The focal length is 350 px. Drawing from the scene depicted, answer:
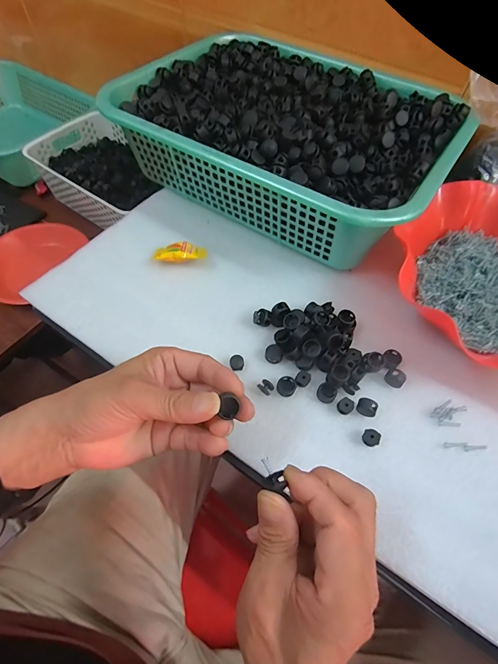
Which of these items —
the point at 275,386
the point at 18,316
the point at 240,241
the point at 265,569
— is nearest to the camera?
the point at 265,569

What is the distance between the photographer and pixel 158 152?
41.0cm

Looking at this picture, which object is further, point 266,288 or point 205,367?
point 266,288

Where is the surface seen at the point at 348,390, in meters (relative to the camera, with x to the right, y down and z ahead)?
(0.089, 0.053, 0.315)

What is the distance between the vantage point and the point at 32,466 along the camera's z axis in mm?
249

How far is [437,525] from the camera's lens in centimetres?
26.5

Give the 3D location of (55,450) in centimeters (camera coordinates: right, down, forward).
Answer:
(-13.8, 8.4, 24.9)

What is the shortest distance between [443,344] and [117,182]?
628 millimetres

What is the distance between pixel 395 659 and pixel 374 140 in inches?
21.91

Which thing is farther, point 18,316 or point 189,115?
point 18,316

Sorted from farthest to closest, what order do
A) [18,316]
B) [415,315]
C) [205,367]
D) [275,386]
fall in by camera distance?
1. [18,316]
2. [415,315]
3. [275,386]
4. [205,367]

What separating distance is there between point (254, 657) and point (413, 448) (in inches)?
7.50

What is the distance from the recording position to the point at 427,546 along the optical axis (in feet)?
0.841

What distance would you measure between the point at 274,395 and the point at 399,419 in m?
0.112

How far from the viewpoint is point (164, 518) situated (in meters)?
0.426

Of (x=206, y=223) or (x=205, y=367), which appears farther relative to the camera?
(x=206, y=223)

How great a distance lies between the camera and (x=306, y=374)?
321mm

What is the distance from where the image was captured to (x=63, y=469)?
258 mm

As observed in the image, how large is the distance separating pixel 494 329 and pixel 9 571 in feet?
1.782

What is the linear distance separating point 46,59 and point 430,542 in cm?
131.3

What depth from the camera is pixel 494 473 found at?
283 millimetres

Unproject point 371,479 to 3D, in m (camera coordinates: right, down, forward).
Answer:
(0.099, 0.119, 0.282)

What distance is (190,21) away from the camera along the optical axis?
1.880ft
